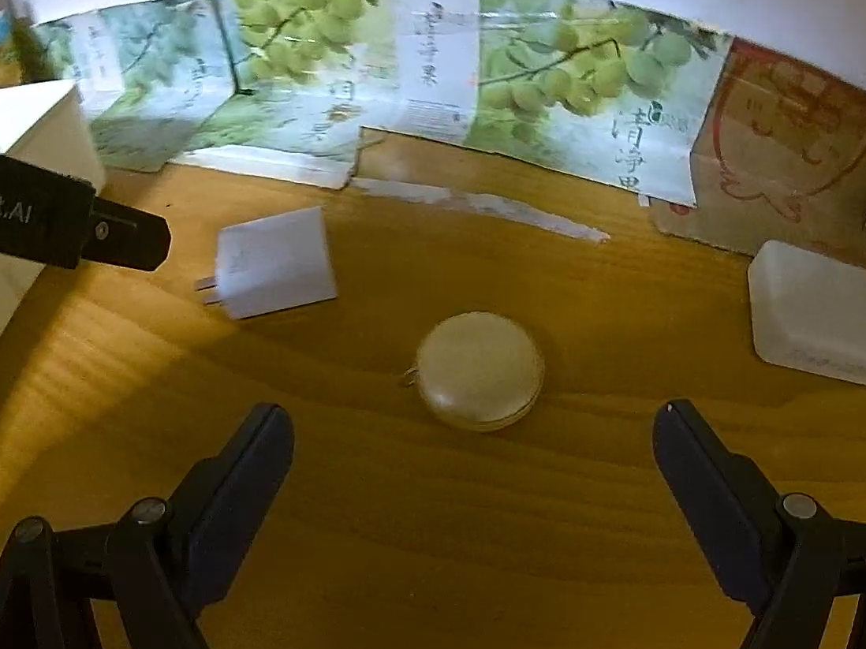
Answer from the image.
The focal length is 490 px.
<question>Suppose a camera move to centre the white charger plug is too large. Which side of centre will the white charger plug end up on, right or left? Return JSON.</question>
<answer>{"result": "right"}</answer>
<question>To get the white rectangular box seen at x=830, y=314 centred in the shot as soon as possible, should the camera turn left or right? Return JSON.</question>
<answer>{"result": "right"}</answer>
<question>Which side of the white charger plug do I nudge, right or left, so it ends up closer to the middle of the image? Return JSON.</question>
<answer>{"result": "left"}</answer>
